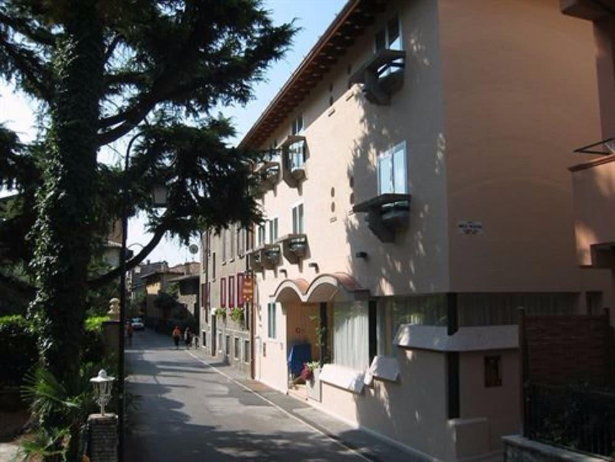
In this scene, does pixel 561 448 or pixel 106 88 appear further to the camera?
pixel 106 88

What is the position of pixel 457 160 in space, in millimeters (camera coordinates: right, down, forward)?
(2906, -1361, 12711)

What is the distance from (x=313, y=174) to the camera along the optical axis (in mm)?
21156

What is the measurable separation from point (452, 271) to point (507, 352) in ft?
6.81

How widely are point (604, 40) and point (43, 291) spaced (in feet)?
37.5

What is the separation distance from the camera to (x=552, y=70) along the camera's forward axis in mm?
13719

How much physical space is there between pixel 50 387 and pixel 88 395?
0.72 m

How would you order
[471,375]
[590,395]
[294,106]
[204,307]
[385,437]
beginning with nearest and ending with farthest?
1. [590,395]
2. [471,375]
3. [385,437]
4. [294,106]
5. [204,307]

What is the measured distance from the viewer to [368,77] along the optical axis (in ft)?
48.7

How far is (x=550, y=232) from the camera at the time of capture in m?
13.3

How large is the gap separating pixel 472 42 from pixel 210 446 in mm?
10428

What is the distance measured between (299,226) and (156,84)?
876 centimetres

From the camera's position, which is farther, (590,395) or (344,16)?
(344,16)

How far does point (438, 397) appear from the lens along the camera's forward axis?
12.8m

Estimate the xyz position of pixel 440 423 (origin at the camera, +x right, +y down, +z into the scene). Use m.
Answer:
(2.56, 3.72, 12.73)

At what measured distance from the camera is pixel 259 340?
28422mm

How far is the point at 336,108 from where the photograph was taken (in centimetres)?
1881

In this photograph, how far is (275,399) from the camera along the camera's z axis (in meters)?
22.8

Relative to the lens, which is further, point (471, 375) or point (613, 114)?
point (471, 375)

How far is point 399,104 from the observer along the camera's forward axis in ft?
47.9

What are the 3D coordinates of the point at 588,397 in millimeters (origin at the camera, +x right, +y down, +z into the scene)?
(3785, 2235, 8867)

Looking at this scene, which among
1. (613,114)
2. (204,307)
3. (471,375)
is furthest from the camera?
(204,307)

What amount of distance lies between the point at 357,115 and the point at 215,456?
8998mm
